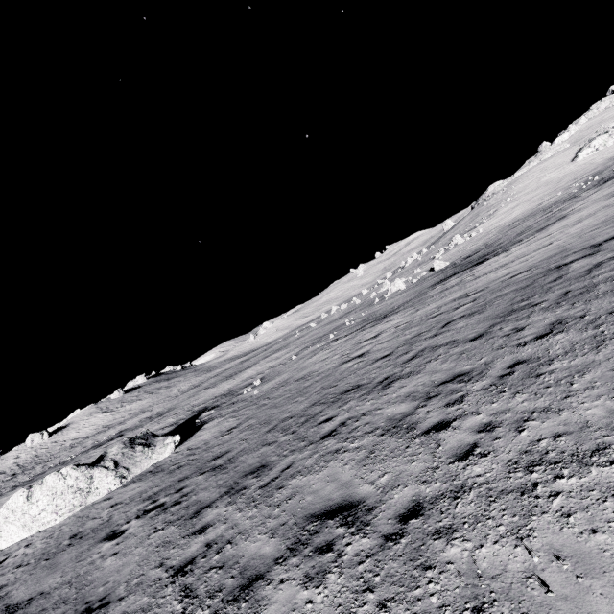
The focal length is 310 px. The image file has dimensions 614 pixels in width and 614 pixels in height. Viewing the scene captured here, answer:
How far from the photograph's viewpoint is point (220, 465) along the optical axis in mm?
10891

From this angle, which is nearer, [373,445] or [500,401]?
[500,401]

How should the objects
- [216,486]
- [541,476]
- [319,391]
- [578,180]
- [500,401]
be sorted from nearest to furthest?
[541,476] < [500,401] < [216,486] < [319,391] < [578,180]

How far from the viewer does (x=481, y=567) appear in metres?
3.20

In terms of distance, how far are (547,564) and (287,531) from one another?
3.91m

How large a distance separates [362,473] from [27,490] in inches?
694

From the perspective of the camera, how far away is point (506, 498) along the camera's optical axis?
3.78m

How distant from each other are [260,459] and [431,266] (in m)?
42.4

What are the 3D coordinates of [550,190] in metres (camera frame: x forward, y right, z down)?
(47.19, 37.38, -17.92)

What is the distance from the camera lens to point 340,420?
28.9 ft

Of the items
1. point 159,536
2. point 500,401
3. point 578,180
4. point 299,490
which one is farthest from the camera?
point 578,180

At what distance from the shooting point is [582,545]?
291 cm

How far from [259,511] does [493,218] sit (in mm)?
59469

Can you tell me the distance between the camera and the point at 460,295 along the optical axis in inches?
635

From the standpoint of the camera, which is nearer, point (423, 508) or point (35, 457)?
point (423, 508)

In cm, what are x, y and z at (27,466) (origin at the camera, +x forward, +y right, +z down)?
(5162, -4703, 2686)

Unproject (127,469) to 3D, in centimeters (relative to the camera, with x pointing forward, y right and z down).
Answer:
(1636, -959, 867)

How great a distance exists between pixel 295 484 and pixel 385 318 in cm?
1759

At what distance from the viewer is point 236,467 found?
32.0ft

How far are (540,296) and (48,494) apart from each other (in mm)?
22145

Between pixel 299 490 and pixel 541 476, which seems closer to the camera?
pixel 541 476

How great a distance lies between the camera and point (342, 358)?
674 inches

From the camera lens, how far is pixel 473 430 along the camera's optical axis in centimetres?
529
